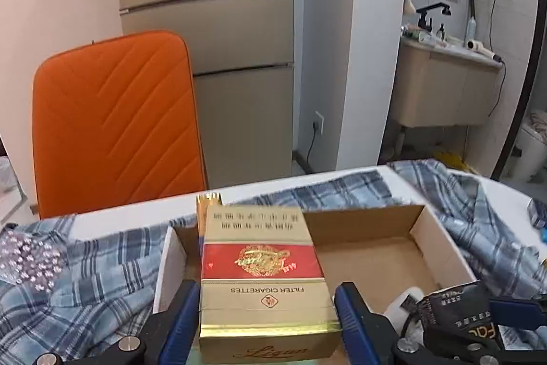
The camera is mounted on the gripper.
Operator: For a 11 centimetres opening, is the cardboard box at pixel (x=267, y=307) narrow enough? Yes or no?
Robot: yes
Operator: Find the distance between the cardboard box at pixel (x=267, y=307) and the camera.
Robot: ~11.0 centimetres
